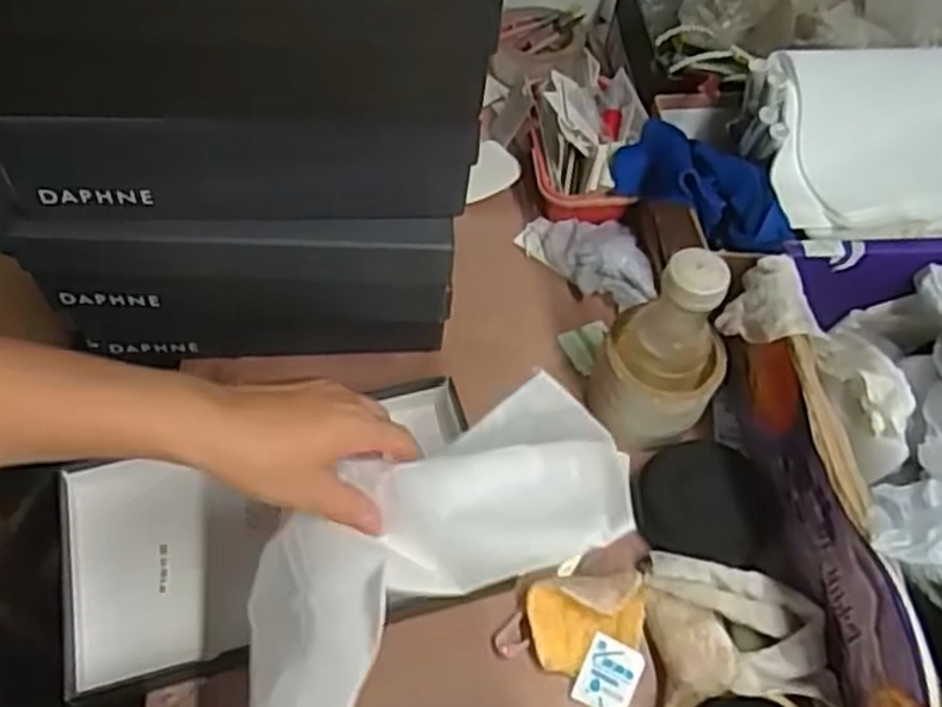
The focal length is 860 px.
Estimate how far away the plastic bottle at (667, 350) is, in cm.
62.4
